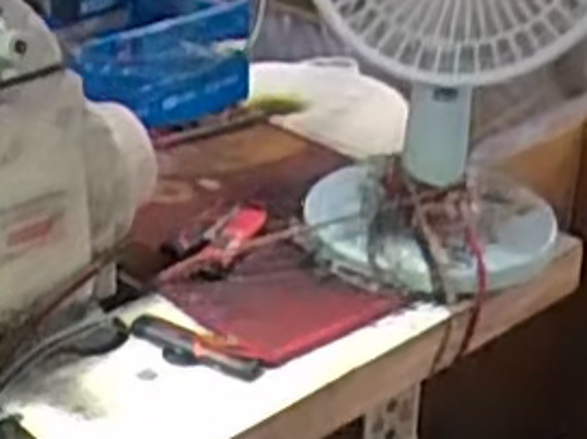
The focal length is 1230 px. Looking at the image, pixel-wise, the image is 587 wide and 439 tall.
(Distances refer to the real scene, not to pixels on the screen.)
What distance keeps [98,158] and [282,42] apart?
1318mm

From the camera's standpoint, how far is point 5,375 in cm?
67.9

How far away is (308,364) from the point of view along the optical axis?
71.8 cm

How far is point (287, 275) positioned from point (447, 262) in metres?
0.099

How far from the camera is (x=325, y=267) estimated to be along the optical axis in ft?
2.622

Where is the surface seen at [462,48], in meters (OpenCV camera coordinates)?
(0.099, -0.103, 0.775)

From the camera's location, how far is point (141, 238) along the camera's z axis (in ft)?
2.833

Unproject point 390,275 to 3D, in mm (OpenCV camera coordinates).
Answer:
(58, 35, 787)

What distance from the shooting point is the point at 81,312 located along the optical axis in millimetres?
732

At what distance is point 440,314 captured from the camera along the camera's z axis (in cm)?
77.9

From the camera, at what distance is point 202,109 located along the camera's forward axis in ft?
3.312

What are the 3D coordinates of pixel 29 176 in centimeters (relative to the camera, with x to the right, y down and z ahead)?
(-14.7, -2.4, 67.9)

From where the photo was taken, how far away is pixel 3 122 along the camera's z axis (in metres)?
0.645

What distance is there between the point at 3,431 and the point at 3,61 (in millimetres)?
205

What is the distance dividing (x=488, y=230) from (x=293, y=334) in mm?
161

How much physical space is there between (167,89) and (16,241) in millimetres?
305

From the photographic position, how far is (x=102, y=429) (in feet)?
2.183
